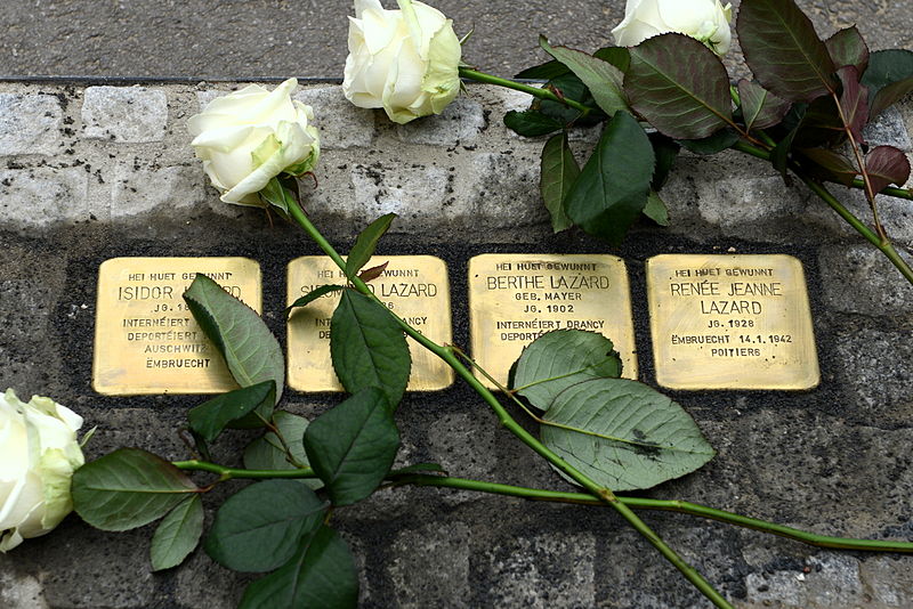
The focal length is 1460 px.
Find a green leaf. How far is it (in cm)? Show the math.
Position in the image: (623, 433)
Opposite edges: (543, 415), (712, 456)
Size in pixels = √((712 - 543)² + (456 - 415)²) = 174 px
True size ≈ 9.7 cm
Depth = focal length · true size / size in pixels = 1460 · 9.7 / 174 = 81.4 cm
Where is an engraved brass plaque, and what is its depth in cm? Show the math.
Position in the image: (732, 323)
Opposite edges: (649, 300), (814, 343)
Size in pixels = √((814 - 649)² + (343 - 300)²) = 171 px
True size ≈ 10.5 cm
Depth = focal length · true size / size in pixels = 1460 · 10.5 / 171 = 89.6 cm
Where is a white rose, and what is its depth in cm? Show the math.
Position in the image: (255, 140)
Opposite edges: (203, 162), (313, 115)
Size in pixels = √((313 - 203)² + (162 - 115)²) = 120 px
True size ≈ 6.9 cm
Depth = focal length · true size / size in pixels = 1460 · 6.9 / 120 = 84.0 cm
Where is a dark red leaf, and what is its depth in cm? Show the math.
Position in the image: (679, 87)
Opposite edges: (633, 47), (721, 128)
Size in pixels = √((721 - 633)² + (128 - 47)²) = 120 px
True size ≈ 7.0 cm
Depth = focal length · true size / size in pixels = 1460 · 7.0 / 120 = 85.2 cm
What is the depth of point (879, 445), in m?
0.875
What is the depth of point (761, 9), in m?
0.821
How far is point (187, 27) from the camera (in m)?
1.219
